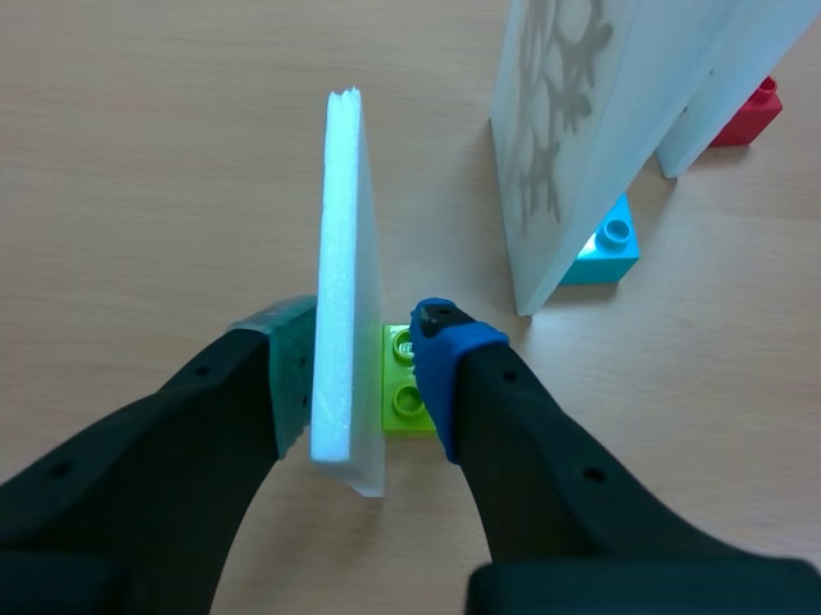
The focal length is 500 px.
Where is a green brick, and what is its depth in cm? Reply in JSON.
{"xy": [406, 386], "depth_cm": 15.5}
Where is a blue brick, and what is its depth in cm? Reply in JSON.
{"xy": [603, 250], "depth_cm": 16.1}
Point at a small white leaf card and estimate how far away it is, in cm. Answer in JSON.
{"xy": [343, 282], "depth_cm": 7.8}
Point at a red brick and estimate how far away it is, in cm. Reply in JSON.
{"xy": [751, 114], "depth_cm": 18.0}
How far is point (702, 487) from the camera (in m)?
0.153
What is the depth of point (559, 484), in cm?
6.3
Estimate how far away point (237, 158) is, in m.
0.203
